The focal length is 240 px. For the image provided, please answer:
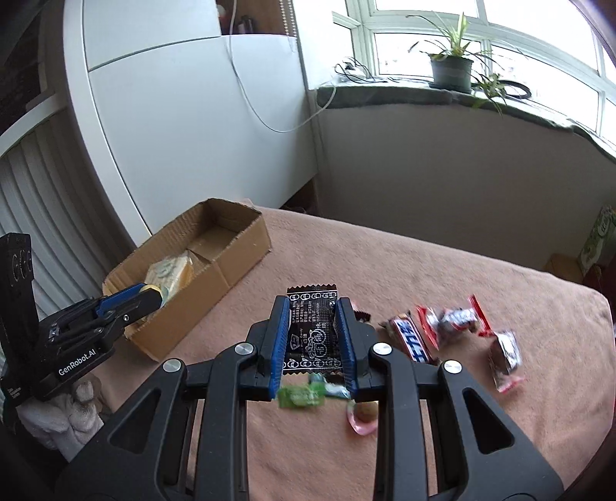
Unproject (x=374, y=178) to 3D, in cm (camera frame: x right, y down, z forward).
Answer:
(21.8, -22.0, 75.8)

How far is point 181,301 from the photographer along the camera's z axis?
9.59 inches

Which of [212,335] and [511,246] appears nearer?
[212,335]

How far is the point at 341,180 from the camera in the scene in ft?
2.75

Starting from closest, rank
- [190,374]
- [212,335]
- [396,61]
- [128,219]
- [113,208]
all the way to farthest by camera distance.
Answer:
[190,374] → [212,335] → [113,208] → [128,219] → [396,61]

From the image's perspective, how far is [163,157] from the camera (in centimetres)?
36.1

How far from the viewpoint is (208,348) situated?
0.808 feet

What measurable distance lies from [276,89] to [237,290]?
21.84 inches

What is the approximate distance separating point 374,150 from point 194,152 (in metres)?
0.53

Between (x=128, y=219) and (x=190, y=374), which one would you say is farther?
(x=128, y=219)

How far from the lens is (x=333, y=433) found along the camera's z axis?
0.16 meters

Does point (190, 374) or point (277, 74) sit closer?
point (190, 374)

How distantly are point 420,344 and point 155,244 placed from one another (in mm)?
420

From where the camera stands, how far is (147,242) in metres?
0.34

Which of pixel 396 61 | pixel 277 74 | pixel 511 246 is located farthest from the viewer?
pixel 396 61

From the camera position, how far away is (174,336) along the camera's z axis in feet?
0.81

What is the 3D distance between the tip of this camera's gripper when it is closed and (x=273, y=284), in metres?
0.19

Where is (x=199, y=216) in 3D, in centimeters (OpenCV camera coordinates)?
(-20.9, -5.2, 41.5)

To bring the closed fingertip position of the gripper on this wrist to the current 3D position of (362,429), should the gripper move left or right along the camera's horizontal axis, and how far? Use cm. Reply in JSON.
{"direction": "right", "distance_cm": 4.5}

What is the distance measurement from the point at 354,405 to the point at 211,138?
0.52 m

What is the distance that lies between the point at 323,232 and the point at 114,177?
0.37 metres

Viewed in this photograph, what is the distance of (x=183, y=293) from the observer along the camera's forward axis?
0.24 metres

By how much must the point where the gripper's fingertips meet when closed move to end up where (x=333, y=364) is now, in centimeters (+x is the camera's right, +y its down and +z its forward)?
(1.0, 1.8, -3.3)

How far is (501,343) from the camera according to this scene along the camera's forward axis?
160mm

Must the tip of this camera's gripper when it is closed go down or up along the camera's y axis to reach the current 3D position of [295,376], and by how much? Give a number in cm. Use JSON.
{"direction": "down", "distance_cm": 9.8}

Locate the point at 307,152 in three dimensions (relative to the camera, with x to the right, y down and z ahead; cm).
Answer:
(-0.6, -31.7, 78.0)
